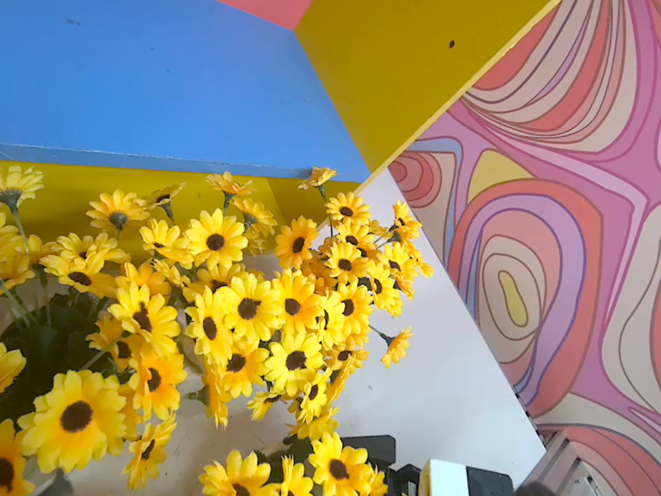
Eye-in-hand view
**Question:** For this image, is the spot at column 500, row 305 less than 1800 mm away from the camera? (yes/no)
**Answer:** Yes

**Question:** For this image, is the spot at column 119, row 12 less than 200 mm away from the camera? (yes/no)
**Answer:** No

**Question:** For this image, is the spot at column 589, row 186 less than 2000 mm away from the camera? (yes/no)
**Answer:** Yes

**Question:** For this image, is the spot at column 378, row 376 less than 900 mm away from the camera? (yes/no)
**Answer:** Yes

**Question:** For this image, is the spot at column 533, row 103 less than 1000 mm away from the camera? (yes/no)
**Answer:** Yes

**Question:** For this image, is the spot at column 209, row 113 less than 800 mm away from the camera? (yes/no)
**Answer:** Yes

